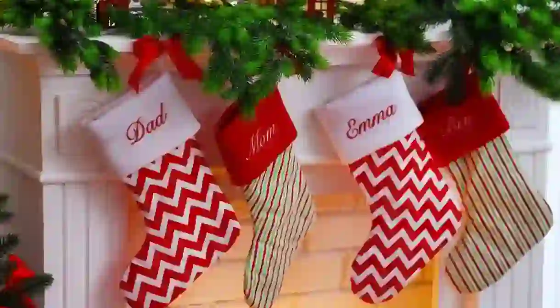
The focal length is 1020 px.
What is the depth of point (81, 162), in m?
1.910
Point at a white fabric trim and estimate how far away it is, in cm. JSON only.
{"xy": [144, 125], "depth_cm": 188.7}
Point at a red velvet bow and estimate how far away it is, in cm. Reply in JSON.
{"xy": [154, 52], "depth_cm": 183.0}
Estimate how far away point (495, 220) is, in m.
2.118
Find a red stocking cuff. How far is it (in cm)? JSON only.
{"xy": [254, 137], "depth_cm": 193.1}
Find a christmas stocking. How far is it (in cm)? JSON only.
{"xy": [391, 185], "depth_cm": 202.8}
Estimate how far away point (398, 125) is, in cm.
200.0
